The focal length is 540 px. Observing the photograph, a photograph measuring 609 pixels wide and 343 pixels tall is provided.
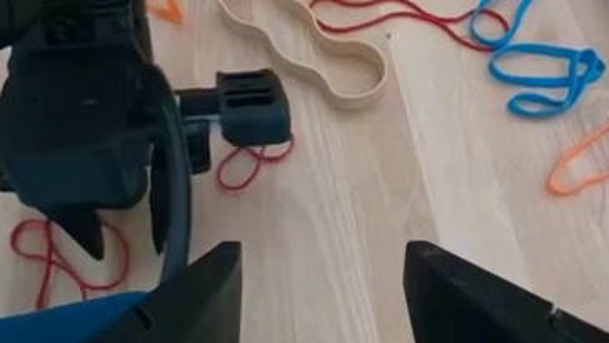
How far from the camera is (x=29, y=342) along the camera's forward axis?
25.0cm

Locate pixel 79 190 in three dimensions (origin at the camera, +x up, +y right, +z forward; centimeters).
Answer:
(-0.7, -8.1, 18.9)

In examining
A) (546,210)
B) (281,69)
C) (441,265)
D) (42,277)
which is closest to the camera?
(441,265)

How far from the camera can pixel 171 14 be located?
1.294 ft

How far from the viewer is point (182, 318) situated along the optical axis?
0.070m

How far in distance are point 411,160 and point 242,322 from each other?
0.482 ft

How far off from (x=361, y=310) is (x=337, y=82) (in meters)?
0.155

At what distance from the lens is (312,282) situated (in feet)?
1.042

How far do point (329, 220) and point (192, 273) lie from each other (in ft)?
0.823

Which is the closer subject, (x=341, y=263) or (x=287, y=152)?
(x=341, y=263)

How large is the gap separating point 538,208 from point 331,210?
12.8cm

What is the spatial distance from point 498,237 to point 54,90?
260 mm

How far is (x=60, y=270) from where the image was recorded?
12.37 inches

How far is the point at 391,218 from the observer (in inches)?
13.22

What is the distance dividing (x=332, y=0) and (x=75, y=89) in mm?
250

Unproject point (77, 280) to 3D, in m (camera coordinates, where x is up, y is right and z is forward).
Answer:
(-0.065, -0.135, 0.311)

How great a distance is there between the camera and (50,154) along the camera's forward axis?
18.3cm

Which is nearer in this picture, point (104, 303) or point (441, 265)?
point (441, 265)

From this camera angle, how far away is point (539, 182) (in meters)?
0.350

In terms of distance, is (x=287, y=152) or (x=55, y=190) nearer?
(x=55, y=190)

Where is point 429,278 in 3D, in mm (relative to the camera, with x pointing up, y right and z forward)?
(-18, 21, 93)

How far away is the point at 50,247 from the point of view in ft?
1.048

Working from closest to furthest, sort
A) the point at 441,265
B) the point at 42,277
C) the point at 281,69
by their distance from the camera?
the point at 441,265 → the point at 42,277 → the point at 281,69
